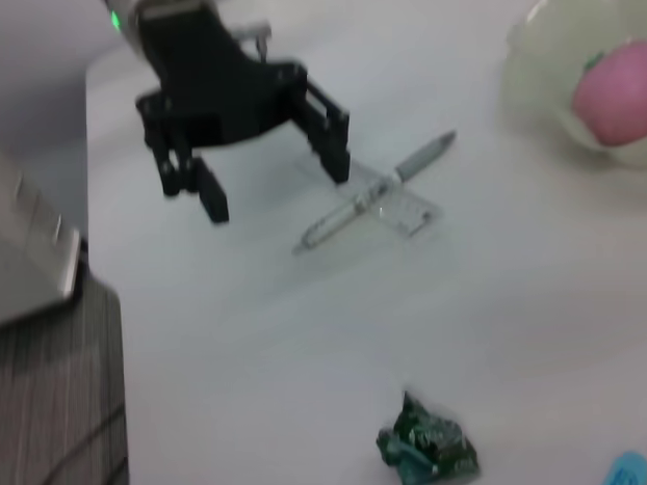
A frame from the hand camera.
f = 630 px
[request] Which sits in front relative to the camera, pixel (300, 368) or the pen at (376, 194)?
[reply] pixel (300, 368)
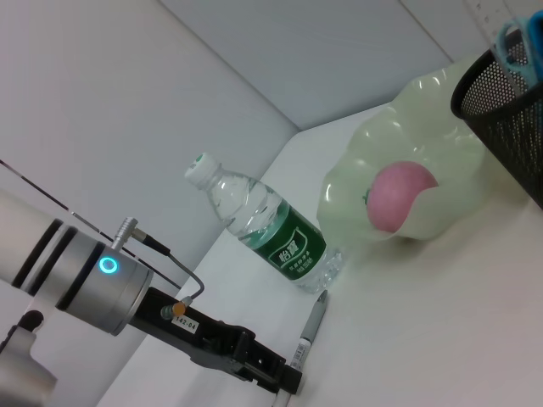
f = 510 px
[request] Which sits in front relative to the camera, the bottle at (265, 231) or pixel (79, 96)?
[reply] bottle at (265, 231)
